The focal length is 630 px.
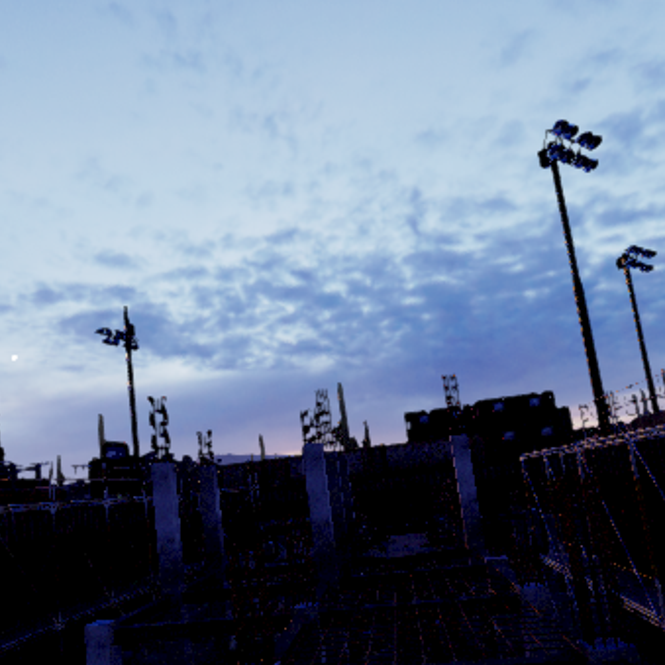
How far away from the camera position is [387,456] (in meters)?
50.4

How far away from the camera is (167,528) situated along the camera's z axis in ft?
62.8

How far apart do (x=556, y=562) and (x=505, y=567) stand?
6.47m

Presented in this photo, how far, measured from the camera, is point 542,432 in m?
49.8

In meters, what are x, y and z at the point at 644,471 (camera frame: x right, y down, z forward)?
(8.55, 4.02, 17.77)

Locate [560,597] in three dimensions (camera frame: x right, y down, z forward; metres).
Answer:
(10.64, 12.72, 29.34)

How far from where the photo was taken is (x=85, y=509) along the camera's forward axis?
2513 centimetres

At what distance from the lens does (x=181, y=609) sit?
18537 mm

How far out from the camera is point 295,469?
5083cm

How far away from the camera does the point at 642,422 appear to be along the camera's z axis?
69.2ft

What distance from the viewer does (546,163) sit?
25729mm

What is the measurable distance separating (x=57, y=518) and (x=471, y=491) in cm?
1589

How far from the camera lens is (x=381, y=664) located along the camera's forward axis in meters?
23.9

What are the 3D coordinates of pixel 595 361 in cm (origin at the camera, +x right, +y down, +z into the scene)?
(939, 131, 2354)
